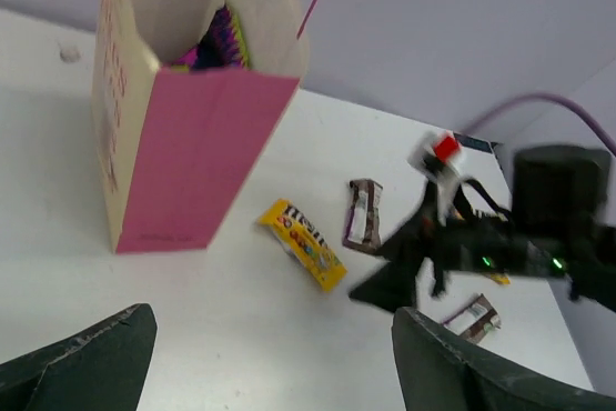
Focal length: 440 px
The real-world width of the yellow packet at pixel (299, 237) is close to 46 mm.
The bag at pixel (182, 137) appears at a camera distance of 336 mm.
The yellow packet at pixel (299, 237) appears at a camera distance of 572 mm.
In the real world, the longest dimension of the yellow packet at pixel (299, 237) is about 134 mm.
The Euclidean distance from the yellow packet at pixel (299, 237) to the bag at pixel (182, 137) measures 262 mm.
